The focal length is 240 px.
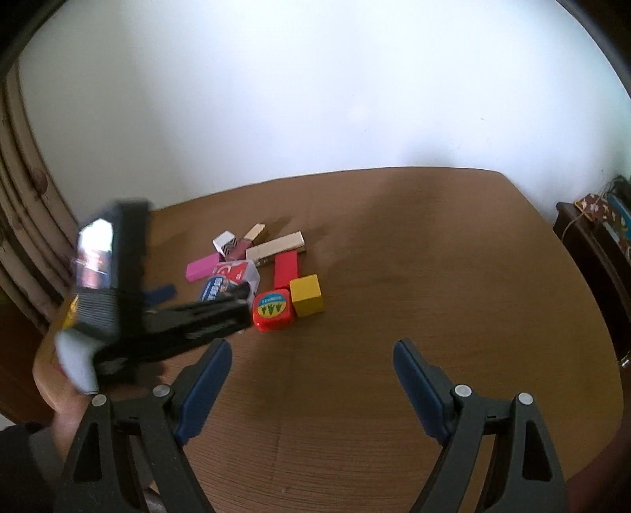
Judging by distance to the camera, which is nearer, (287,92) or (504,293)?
(504,293)

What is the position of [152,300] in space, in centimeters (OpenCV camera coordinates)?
(-17.5, 3.0, 22.4)

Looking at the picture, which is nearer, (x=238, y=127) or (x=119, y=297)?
(x=119, y=297)

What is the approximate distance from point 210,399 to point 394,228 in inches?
12.83

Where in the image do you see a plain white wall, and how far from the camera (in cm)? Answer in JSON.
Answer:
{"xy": [316, 98], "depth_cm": 39.8}

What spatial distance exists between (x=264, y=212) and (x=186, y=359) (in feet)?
0.97

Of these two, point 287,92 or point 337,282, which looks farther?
point 287,92

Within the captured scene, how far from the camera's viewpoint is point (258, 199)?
491 mm

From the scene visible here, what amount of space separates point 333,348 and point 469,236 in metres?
0.25

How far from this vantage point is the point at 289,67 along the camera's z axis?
351mm

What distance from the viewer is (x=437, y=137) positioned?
0.41 m

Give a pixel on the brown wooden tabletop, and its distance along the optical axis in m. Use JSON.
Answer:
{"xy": [434, 276], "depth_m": 0.268}

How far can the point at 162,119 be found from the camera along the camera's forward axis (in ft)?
1.41

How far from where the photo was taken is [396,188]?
0.41 metres

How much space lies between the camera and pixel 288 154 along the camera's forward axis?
49.6 centimetres

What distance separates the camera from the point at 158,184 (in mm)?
573

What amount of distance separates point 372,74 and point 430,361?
491 millimetres

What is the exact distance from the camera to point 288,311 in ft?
0.86

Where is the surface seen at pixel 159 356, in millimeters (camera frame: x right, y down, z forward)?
(-98, 54, 128)

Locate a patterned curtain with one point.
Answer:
[24, 205]
